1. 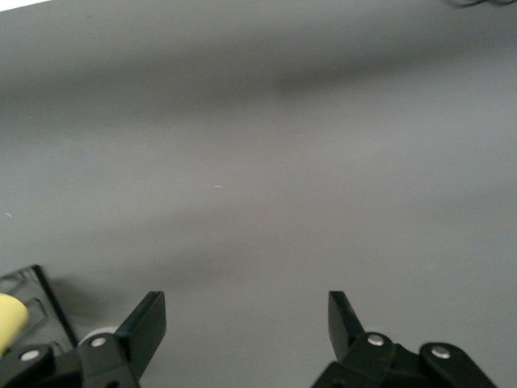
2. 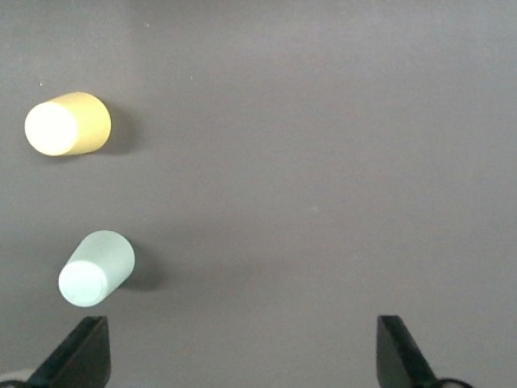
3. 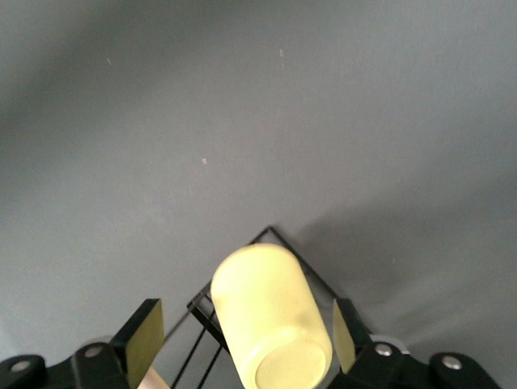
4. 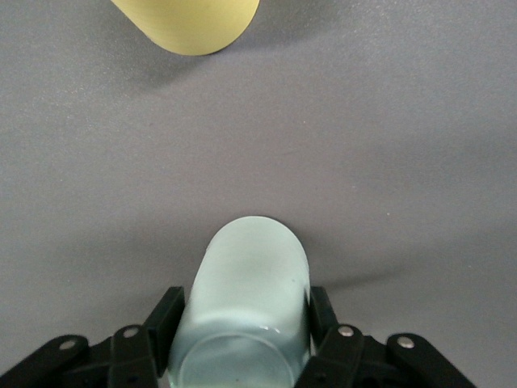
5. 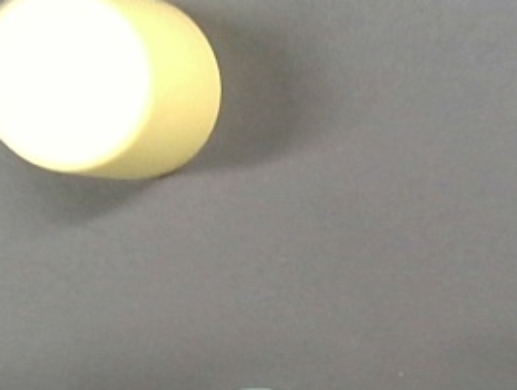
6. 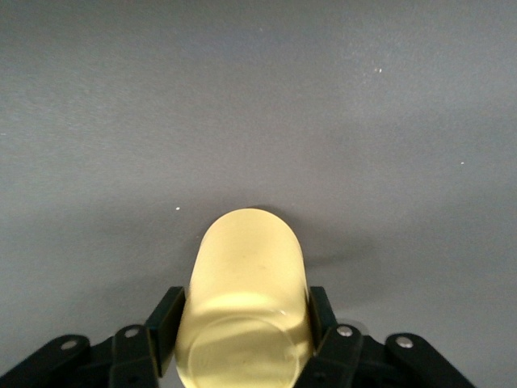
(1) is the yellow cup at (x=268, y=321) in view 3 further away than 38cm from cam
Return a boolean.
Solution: False
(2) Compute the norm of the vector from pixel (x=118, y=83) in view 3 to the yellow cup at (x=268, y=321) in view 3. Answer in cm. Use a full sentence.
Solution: The Euclidean distance from pixel (x=118, y=83) in view 3 to the yellow cup at (x=268, y=321) in view 3 measures 30.1cm.
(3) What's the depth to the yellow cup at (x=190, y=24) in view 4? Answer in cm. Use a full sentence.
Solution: The yellow cup at (x=190, y=24) in view 4 lies at roughly 14.0cm from the camera.
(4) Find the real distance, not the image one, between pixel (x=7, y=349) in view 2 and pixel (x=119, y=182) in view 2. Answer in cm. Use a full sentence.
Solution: The vector from pixel (x=7, y=349) in view 2 to pixel (x=119, y=182) in view 2 has a length of 28.4cm.
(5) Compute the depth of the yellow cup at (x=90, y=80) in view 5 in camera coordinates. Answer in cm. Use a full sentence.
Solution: The yellow cup at (x=90, y=80) in view 5 sits 23.5cm from the camera.
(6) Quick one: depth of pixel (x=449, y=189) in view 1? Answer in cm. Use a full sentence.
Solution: The camera is separated from pixel (x=449, y=189) in view 1 by 48.6cm.
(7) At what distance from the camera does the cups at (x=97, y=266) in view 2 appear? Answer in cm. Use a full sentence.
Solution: The cups at (x=97, y=266) in view 2 has a depth from the camera of 51.1cm.
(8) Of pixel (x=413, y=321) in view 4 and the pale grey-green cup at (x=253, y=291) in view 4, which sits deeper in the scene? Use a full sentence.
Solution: Between pixel (x=413, y=321) in view 4 and the pale grey-green cup at (x=253, y=291) in view 4, the object deeper in the scene is pixel (x=413, y=321) in view 4.
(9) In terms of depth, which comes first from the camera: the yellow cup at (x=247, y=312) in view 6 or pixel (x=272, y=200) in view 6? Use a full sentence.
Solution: When the yellow cup at (x=247, y=312) in view 6 and pixel (x=272, y=200) in view 6 are compared by distance to the camera, the closer is the yellow cup at (x=247, y=312) in view 6.
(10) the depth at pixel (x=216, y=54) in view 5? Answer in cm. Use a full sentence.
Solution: Pixel (x=216, y=54) in view 5 sits 31.6cm from the camera.
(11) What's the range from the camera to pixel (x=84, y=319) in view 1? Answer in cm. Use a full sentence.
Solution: Pixel (x=84, y=319) in view 1 sits 55.3cm from the camera.
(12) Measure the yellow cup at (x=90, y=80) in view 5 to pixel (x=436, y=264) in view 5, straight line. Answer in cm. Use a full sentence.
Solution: The estimated distance from pixel (x=436, y=264) in view 5 to the yellow cup at (x=90, y=80) in view 5 is 16.7cm.
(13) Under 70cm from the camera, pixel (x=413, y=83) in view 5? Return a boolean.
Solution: True
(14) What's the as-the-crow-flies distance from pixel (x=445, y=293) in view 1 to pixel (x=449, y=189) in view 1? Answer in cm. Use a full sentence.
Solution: The distance from pixel (x=445, y=293) in view 1 to pixel (x=449, y=189) in view 1 is 17.8cm.
